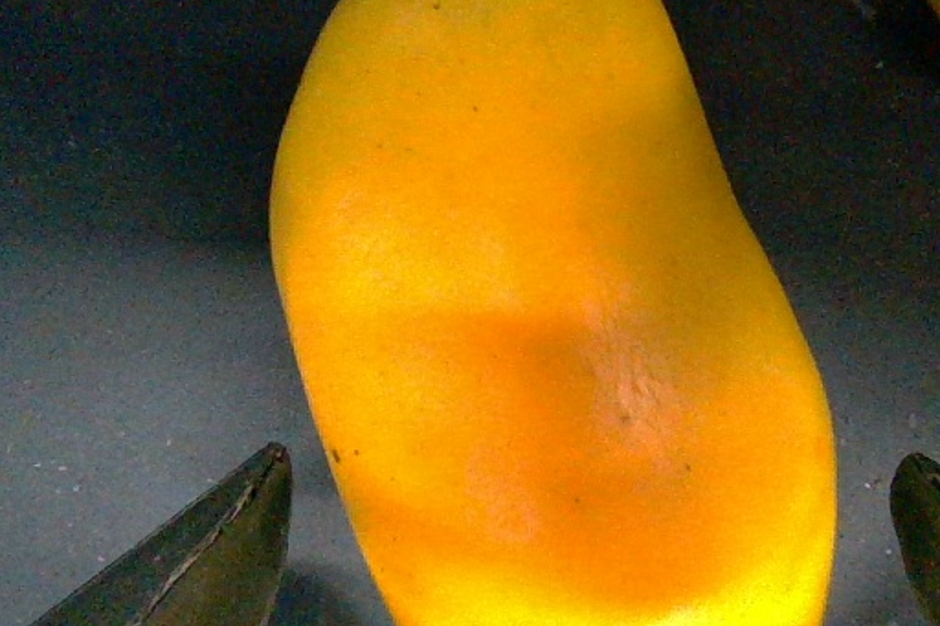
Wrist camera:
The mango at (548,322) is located 34 mm from the end effector's fingertips.
